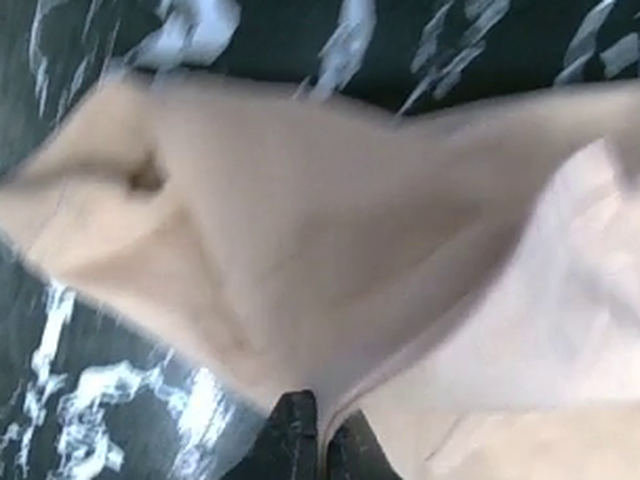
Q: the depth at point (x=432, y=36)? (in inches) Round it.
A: 12
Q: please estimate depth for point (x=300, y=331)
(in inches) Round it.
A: 11
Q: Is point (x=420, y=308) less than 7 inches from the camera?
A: No.
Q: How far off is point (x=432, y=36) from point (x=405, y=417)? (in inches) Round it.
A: 5
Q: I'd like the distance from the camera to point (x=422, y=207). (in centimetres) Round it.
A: 29
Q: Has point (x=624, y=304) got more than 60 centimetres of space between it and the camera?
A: No.
